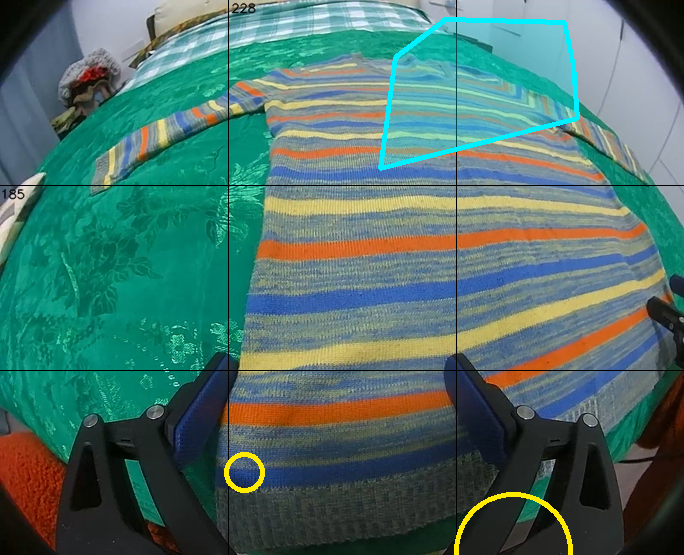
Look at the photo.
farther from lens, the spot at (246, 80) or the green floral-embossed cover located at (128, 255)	The spot at (246, 80)
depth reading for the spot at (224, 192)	156 millimetres
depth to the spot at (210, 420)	78 millimetres
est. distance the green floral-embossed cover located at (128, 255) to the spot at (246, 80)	320 millimetres
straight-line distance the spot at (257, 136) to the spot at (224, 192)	75 millimetres
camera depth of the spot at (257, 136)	193 millimetres
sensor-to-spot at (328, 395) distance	94 millimetres
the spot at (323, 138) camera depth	175 millimetres
